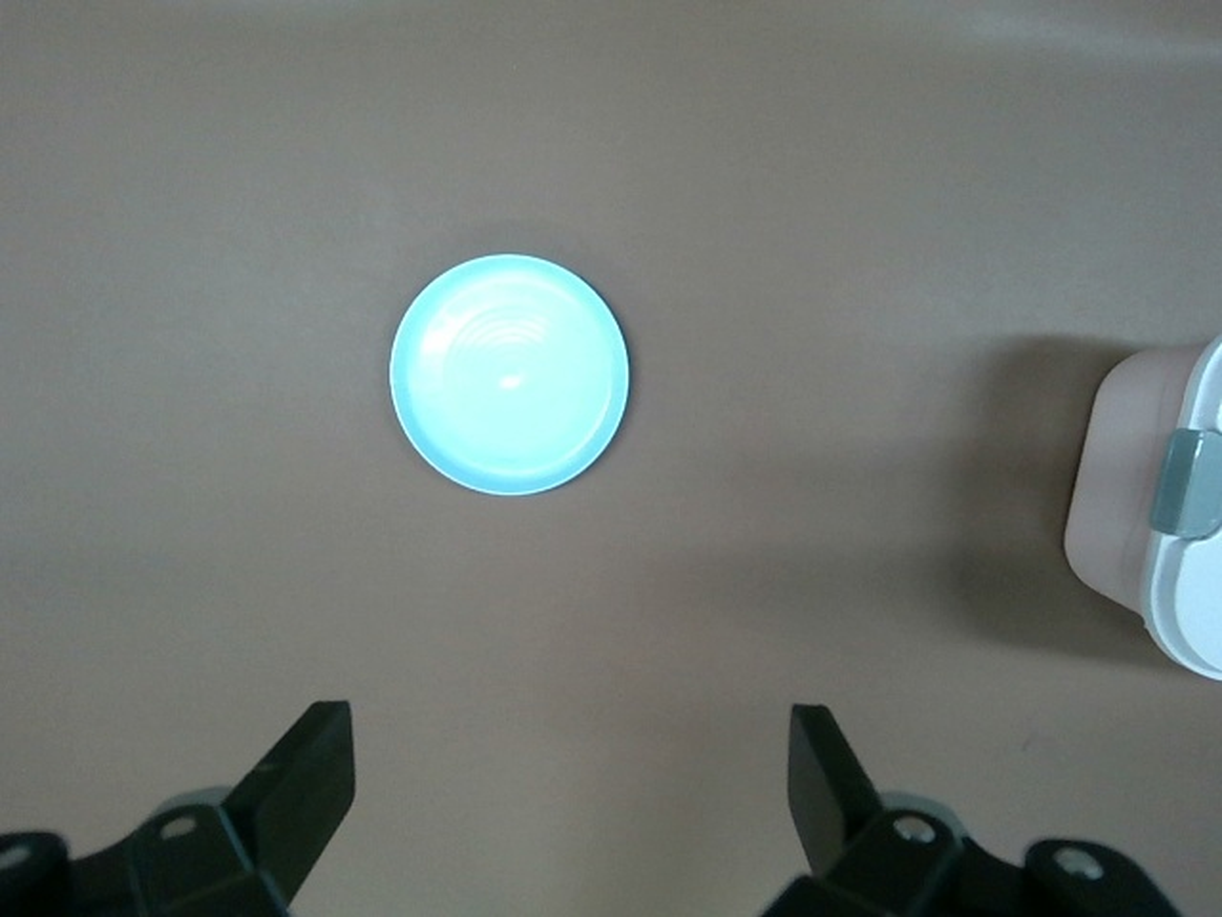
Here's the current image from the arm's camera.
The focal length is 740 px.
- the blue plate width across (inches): 7.3
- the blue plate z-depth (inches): 23.0
